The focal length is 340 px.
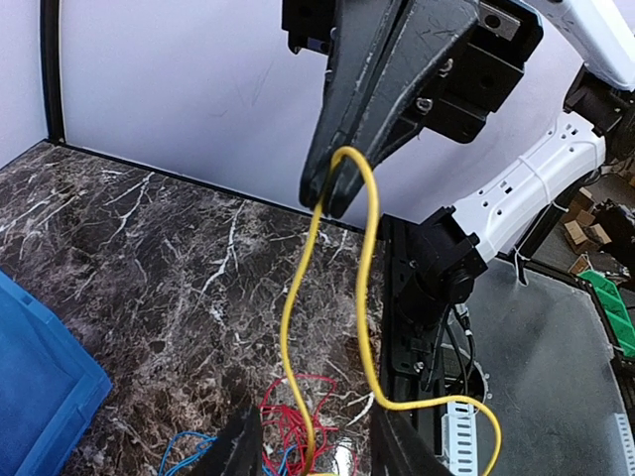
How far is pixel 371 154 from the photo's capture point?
0.08 meters

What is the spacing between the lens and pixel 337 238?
1.709ft

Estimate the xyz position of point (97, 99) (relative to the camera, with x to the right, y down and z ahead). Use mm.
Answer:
(-419, -278, 547)

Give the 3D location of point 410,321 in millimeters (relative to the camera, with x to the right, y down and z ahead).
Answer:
(126, 103, 405)

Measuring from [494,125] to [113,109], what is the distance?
2.255 feet

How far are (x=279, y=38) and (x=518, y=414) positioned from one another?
61.9 cm

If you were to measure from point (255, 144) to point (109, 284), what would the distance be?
0.33m

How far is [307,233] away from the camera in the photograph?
0.51 metres

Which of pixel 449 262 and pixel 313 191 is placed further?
pixel 449 262

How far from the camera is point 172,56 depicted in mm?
480

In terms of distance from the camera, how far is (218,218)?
489mm

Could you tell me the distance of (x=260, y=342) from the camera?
14.08 inches

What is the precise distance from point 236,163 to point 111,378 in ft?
1.38

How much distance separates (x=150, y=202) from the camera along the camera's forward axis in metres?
0.48

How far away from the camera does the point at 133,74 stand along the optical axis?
0.51 m

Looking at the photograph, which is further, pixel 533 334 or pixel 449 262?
pixel 533 334

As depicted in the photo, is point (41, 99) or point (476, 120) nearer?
point (476, 120)
